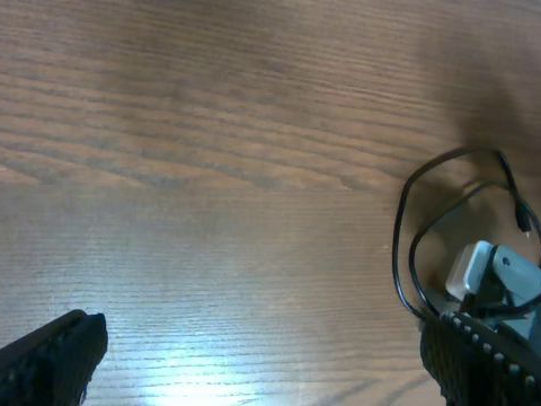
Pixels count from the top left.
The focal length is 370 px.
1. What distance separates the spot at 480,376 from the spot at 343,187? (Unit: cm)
25.8 centimetres
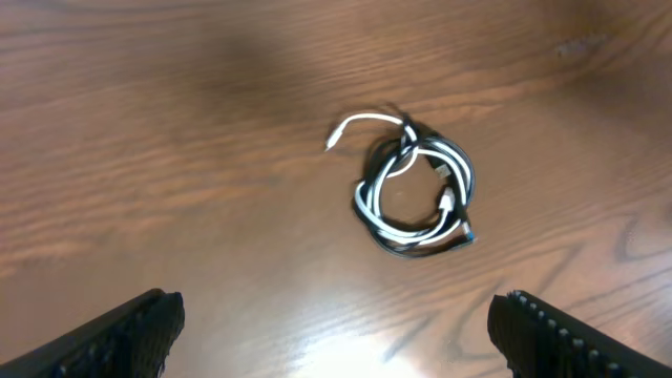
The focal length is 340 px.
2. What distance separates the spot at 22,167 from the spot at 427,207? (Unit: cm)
38.6 centimetres
